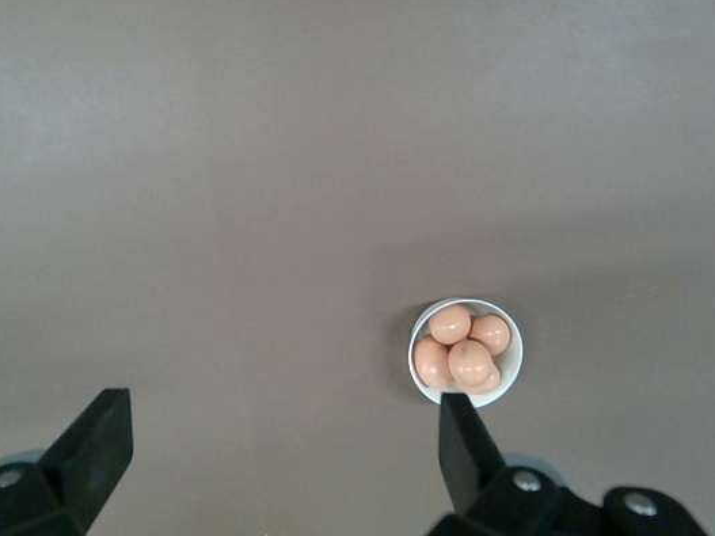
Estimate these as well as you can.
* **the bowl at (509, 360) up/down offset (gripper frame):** 13.4cm down
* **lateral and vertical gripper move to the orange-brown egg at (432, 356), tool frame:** 12.3cm to the right, then 12.8cm down
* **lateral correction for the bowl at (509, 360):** Right
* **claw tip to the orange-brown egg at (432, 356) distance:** 39.7cm
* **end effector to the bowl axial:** 35.7cm
